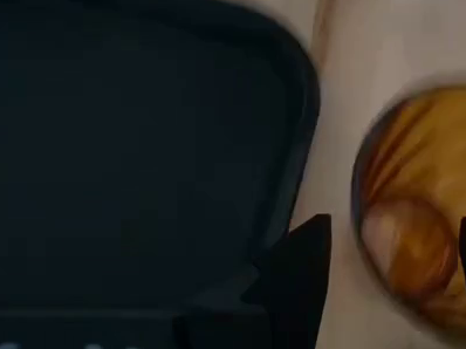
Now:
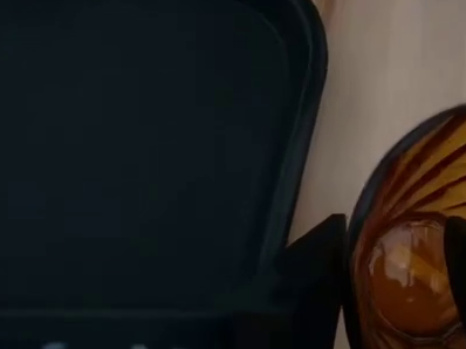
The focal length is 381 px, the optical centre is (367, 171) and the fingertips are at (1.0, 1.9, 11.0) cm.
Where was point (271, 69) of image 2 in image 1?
[269, 104]
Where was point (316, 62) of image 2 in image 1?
[311, 101]
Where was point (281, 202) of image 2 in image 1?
[278, 212]
